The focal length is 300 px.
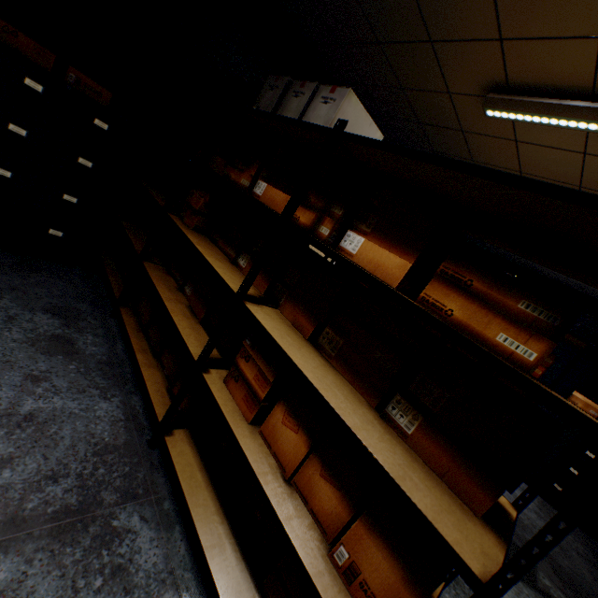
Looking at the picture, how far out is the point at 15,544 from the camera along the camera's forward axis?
3.28 ft

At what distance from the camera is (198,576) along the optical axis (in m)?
1.21

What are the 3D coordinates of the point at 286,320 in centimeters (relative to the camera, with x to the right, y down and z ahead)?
(-6, 11, 151)

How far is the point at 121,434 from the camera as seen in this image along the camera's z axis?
1.55 metres

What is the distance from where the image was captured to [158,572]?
3.76ft

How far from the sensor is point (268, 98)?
73.3 inches

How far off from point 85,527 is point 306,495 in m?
0.86

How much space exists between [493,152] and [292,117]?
2.29 metres

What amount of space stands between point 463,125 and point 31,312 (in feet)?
12.4

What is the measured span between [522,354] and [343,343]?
0.63 metres

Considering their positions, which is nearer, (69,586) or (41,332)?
(69,586)

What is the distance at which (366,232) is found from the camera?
136 cm

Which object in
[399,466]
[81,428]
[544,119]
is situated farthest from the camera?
[544,119]

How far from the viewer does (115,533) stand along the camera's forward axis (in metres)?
1.17

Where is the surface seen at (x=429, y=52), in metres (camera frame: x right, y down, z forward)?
(0.97, -1.84, 2.23)

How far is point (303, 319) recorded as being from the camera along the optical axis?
1.45 meters

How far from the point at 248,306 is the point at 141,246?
1656mm

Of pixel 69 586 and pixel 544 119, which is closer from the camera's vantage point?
pixel 69 586

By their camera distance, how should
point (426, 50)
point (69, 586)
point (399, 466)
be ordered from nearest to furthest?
point (399, 466), point (69, 586), point (426, 50)

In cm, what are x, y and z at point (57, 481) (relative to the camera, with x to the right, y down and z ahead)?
(-98, 74, 122)

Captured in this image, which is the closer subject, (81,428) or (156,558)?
(156,558)

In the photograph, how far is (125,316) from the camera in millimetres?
2270

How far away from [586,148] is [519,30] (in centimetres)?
106
